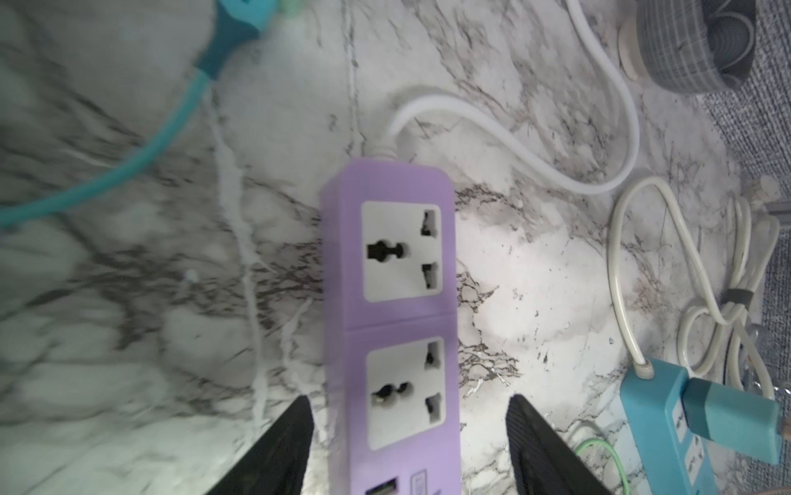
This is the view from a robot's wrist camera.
Where is the purple power strip at (398, 300) relative to my fingertips, in my own frame, in metres? A rough figure will do. Leave out the unit. Use signs: + is right and down and forward. -> 0.00, -0.03, 0.02
